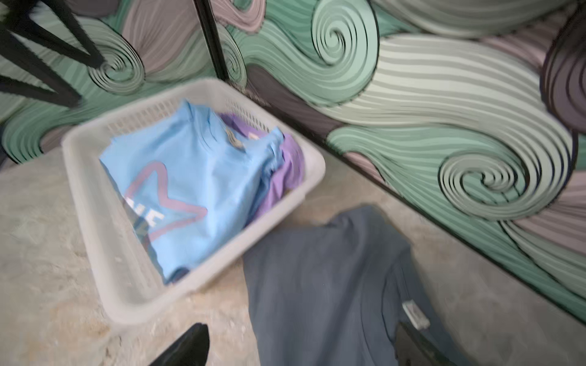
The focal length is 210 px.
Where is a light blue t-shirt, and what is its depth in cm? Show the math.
Position in the image: (192, 183)
Opposite edges: (135, 213), (282, 136)
Apparent span = sqrt((282 - 135)**2 + (213 - 136)**2) = 166 px
Real span ~ 23.8 cm
Distance = focal length * real span / apparent span = 210 * 23.8 / 166 = 30.1 cm
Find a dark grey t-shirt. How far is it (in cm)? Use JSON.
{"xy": [332, 278], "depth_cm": 26.6}
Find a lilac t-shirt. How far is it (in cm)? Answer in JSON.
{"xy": [287, 176], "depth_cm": 30.1}
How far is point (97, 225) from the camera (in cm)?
24.2
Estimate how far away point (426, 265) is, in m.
0.288
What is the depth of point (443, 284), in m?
0.276
